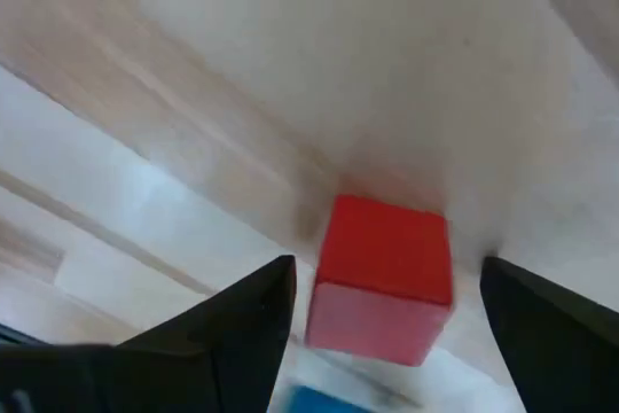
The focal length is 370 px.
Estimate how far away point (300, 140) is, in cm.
9.7
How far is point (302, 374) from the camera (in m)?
0.19
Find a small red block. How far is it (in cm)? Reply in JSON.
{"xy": [379, 281], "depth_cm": 8.7}
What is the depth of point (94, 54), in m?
0.09
